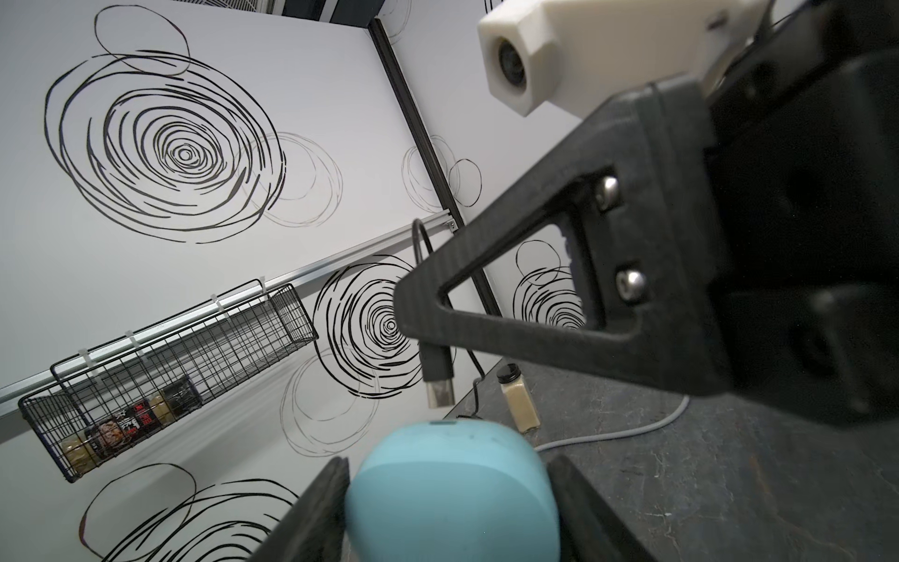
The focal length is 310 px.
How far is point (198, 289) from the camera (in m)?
0.532
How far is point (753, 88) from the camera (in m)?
0.063
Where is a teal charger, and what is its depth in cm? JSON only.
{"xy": [451, 492], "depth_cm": 7.2}
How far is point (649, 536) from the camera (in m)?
0.322
